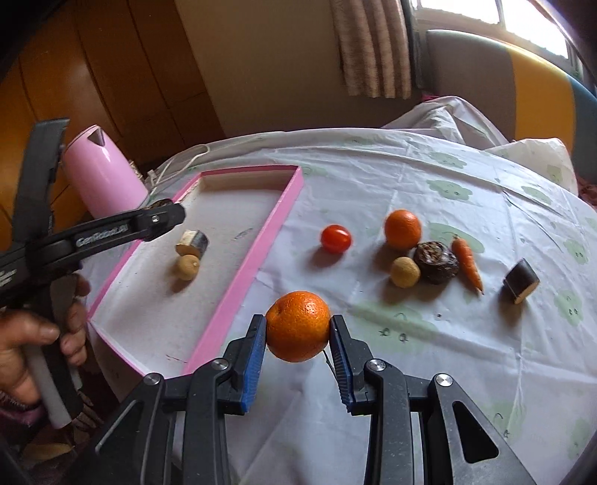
[request] If this photo were mirrored horizontally, which would appear on the left, the tan fruit at [405, 273] or the pink kettle?
[reply] The tan fruit
[request] Suppose the picture is reflected across a vertical line. Would the tan fruit at [405, 273] then sit to the left or right of the pink kettle?
[reply] Left
[request] If you pan a magnifier downward starting at the photo's top edge, which of the tan fruit at [405, 273] or the pink kettle does it pass over first?
[reply] The pink kettle
[request] Counting pixel rows from the top of the image, which of the pink kettle or the tan fruit at [405, 273] has the lower row index?
[reply] The pink kettle
